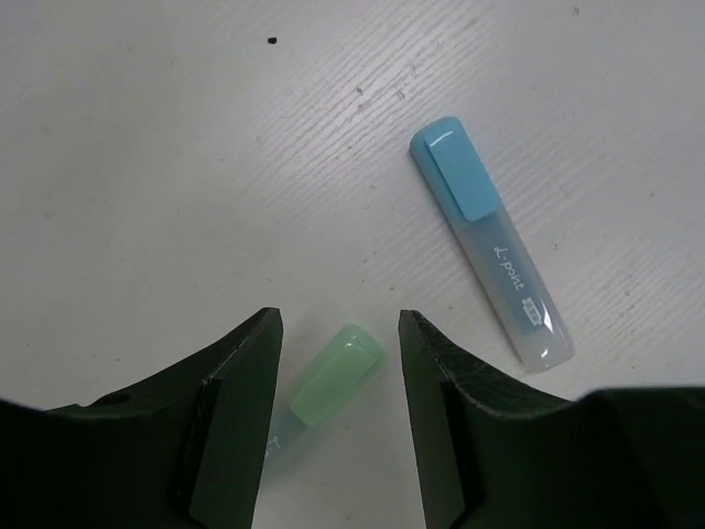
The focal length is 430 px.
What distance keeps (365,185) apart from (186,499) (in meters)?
0.15

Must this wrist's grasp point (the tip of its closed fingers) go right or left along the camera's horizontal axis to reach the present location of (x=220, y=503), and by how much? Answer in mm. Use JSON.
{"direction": "left", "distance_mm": 21}

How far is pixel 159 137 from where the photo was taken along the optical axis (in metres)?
0.20

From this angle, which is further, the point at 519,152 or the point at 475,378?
the point at 519,152

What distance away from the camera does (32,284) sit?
0.20 m

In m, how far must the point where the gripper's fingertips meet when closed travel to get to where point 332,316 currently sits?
0.05

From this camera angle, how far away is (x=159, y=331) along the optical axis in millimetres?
201

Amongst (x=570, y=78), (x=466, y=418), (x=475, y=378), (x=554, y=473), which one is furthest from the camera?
(x=570, y=78)

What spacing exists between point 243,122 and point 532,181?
0.436 feet

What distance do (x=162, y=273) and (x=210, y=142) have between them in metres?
0.06

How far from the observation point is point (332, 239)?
0.20 metres

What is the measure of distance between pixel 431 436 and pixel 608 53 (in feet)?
0.63

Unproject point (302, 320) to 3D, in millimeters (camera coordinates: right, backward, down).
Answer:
(-25, -199, 23)

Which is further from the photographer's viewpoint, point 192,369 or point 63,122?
point 63,122

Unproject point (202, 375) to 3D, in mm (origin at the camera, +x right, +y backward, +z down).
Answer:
(-31, -88, 21)

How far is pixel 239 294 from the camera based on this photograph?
199mm

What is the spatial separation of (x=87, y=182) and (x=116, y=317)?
6.4 cm

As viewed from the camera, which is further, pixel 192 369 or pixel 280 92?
pixel 280 92

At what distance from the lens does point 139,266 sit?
199 millimetres

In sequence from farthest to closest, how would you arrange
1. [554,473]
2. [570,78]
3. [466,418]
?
[570,78], [466,418], [554,473]

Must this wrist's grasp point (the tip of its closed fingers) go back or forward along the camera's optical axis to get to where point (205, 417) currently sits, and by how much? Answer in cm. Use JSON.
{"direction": "back", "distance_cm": 7.3}

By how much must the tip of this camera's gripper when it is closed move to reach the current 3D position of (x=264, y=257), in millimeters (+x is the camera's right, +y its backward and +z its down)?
(-36, -48, -22)

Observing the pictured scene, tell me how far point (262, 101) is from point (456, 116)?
8.7 cm

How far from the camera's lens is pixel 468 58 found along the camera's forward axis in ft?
0.63

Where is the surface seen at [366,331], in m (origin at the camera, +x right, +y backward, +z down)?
(0.005, -0.199, 0.028)

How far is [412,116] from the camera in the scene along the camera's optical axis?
193mm

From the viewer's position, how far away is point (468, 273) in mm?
196
